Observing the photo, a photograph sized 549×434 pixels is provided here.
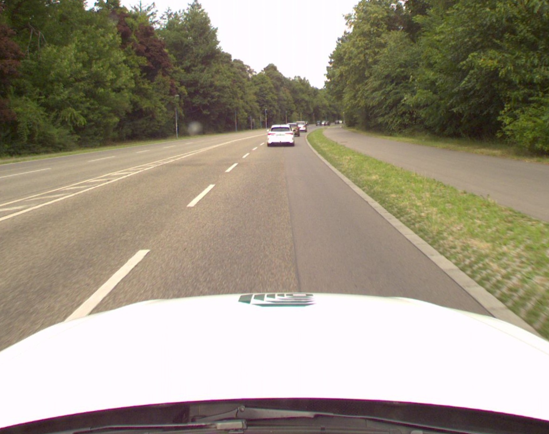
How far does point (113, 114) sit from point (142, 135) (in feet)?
30.2

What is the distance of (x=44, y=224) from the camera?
7402mm

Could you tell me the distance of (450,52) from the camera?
18887 mm

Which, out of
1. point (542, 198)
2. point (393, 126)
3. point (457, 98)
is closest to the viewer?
point (542, 198)

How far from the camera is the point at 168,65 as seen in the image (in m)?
55.5

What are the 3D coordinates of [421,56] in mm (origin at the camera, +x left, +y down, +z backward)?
(-10796, -11573, -32172)

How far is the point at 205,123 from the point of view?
243 feet

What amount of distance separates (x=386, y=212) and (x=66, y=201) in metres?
6.24

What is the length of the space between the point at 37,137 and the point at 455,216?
28.6 meters

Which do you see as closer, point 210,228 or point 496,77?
point 210,228

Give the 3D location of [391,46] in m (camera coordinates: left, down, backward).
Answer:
(-9.76, -13.85, -36.07)

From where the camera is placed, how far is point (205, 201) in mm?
8880

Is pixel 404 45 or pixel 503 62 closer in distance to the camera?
pixel 503 62

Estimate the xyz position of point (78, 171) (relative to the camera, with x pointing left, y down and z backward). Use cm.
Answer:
(667, -153, -1546)

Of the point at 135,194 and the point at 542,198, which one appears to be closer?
the point at 542,198

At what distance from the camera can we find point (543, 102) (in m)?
14.8

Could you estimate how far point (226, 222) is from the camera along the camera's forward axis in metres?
7.04

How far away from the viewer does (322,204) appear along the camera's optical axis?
852 centimetres

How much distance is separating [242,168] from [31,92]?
75.7 feet

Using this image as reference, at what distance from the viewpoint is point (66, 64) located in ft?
99.0

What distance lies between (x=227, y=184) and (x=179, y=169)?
449 cm

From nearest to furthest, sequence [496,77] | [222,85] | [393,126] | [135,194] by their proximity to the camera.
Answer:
[135,194]
[496,77]
[393,126]
[222,85]

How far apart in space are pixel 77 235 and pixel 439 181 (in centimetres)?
775
